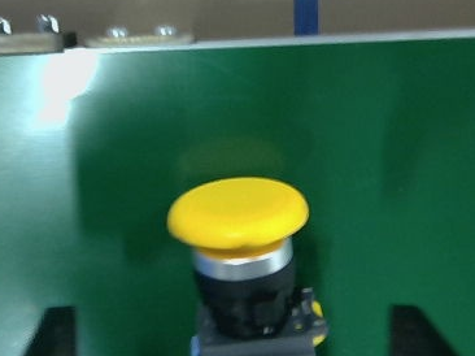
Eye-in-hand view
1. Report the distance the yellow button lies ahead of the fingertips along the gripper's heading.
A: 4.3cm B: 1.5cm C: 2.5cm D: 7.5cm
B
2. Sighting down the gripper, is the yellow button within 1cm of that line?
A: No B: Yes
A
